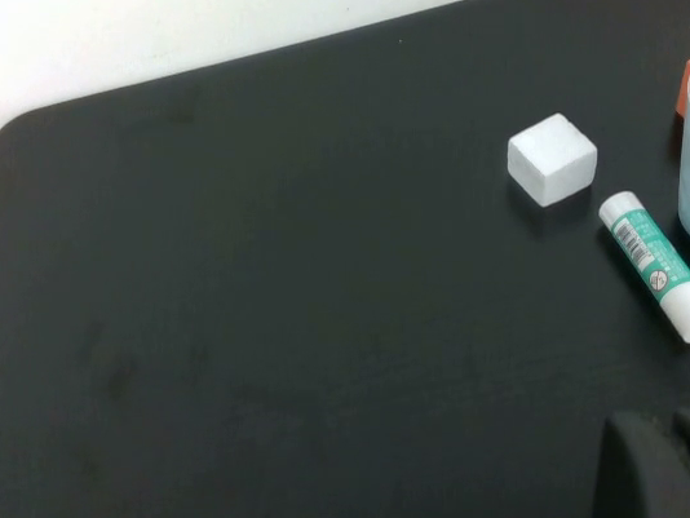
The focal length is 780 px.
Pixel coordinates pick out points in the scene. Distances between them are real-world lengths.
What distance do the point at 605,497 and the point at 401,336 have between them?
0.30 meters

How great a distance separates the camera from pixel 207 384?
16.26 inches

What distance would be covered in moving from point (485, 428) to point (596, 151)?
0.17 meters

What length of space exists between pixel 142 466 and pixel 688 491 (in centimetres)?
33.8

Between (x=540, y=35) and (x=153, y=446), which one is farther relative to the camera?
(x=540, y=35)

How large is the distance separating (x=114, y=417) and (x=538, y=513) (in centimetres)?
21.6

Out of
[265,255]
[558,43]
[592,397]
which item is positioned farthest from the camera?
[558,43]

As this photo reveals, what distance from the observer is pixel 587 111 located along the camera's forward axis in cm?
50.2

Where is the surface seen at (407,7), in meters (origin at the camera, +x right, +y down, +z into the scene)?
(0.048, -0.192, 0.602)

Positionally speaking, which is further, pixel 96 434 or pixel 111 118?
pixel 111 118

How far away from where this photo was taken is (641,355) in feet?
1.26

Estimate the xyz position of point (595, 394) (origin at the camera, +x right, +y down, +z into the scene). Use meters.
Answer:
(0.119, 0.065, 0.373)

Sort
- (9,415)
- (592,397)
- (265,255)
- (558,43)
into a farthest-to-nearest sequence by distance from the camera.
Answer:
(558,43), (265,255), (9,415), (592,397)

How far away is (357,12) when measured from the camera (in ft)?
1.95

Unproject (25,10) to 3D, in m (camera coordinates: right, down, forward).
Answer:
(-0.214, -0.166, 0.537)

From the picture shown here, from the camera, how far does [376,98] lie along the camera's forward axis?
0.55 m

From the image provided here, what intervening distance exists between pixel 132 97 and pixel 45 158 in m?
0.08

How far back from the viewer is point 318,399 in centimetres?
39.6

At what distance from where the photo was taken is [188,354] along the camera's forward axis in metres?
0.43

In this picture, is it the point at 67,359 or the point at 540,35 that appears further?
the point at 540,35

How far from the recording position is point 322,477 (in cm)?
36.8

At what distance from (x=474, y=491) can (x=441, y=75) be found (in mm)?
306

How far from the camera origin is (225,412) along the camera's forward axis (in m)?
0.40
